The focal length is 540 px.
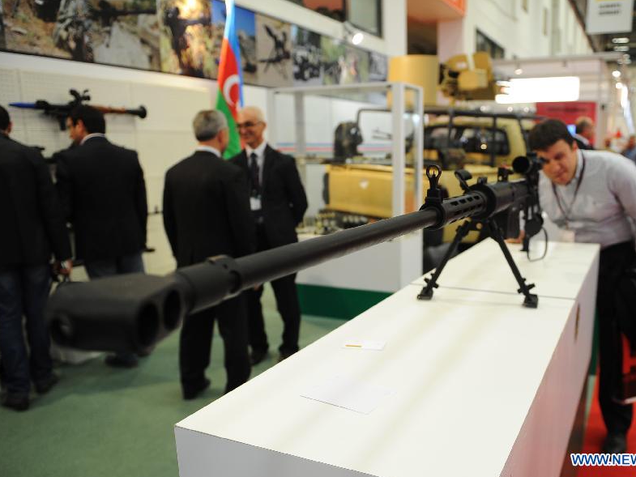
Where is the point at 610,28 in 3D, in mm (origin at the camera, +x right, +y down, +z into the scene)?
(5649, -4053, 10310)

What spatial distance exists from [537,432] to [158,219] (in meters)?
4.53

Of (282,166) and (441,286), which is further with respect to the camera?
(282,166)

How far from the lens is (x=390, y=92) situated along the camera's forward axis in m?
4.26

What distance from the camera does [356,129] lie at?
4.94 m

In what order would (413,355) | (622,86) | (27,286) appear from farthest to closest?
1. (622,86)
2. (27,286)
3. (413,355)

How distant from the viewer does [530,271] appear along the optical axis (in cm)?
237

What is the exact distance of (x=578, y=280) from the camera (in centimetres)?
214

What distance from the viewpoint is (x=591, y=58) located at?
994 cm

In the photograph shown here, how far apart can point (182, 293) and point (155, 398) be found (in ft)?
9.93

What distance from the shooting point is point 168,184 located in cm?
301

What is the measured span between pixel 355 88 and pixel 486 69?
497 centimetres

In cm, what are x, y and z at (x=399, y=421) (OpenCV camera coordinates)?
(17, 38, 111)

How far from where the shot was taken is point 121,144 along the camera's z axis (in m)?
4.87

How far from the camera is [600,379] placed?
2.75 m

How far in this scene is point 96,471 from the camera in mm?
2619

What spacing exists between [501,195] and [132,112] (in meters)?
3.88

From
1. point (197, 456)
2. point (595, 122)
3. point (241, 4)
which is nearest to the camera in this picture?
point (197, 456)

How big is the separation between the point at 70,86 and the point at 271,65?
323 cm

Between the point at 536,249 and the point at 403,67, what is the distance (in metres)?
6.03

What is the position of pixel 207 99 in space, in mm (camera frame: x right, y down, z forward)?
(-1164, -1464, 5733)

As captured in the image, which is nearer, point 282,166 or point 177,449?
point 177,449

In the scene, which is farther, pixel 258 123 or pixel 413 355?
pixel 258 123
